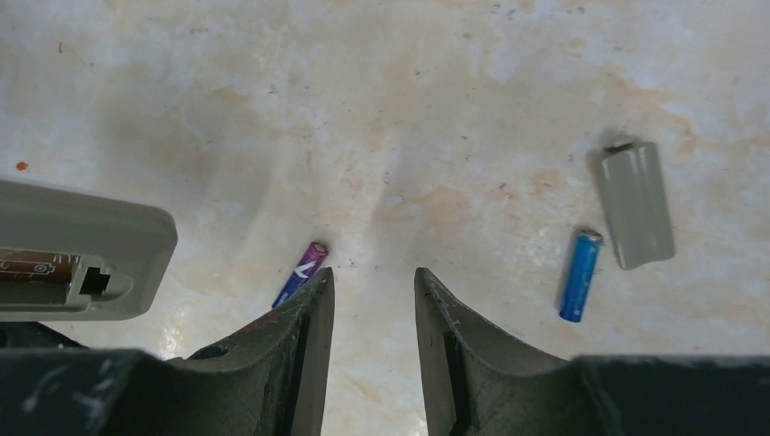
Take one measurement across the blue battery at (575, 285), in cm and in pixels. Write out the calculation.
Actual size ~ 4.4 cm
Edges: (566, 320), (592, 230)
Size in the image = sqrt((592 - 566)**2 + (320 - 230)**2) = 94 px
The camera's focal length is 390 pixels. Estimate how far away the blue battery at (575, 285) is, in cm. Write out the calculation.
Distance from the camera = focal length * actual size / size in the image = 390 * 4.4 / 94 = 18.3 cm
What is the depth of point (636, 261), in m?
0.178
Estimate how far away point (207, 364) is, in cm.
6.2
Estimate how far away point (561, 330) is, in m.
0.193
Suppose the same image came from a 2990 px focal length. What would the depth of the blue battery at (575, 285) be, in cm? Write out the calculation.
Distance from the camera = focal length * actual size / size in the image = 2990 * 4.4 / 94 = 140.0 cm
